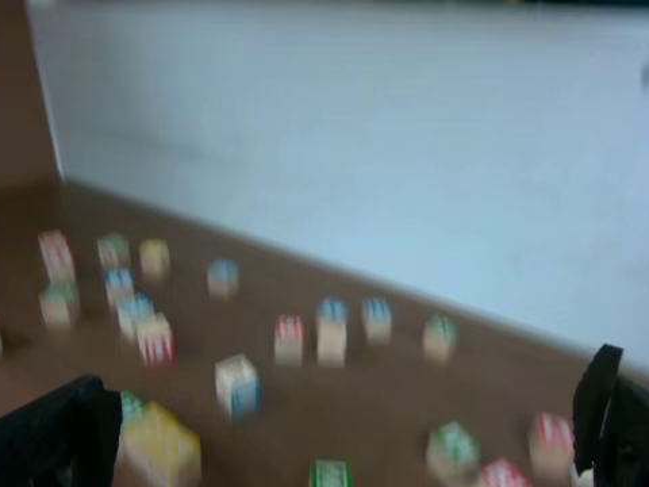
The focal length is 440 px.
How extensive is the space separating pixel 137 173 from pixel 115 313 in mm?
423

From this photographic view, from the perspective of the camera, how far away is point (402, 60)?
57.2 centimetres

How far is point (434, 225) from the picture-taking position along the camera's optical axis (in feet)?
2.029

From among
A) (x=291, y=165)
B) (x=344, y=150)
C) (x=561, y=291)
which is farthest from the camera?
(x=291, y=165)

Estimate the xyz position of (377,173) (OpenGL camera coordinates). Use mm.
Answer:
(77, 101, -635)

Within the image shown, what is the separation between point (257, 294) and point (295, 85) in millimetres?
314

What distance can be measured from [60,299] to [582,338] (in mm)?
649

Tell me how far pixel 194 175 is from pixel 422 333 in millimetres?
501

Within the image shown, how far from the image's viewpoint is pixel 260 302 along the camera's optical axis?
23.57 inches

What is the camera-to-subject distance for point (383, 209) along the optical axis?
648mm

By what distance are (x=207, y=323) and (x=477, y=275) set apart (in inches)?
14.52

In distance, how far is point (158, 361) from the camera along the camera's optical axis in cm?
47.0

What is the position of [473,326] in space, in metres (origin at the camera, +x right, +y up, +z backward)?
(0.204, -0.114, -0.599)

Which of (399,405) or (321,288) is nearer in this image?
(399,405)

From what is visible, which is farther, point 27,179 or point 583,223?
point 27,179

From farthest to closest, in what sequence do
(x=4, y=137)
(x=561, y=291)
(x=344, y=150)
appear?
(x=4, y=137) → (x=344, y=150) → (x=561, y=291)

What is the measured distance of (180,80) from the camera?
0.756 meters

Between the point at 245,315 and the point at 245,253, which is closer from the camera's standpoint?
the point at 245,315

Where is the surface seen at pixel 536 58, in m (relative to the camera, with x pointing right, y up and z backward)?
(0.244, 0.213, -0.501)

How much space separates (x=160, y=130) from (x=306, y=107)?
1.044 ft

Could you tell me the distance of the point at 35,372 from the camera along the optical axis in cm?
43.7

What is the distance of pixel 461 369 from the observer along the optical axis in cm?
50.9

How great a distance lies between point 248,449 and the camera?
379 millimetres
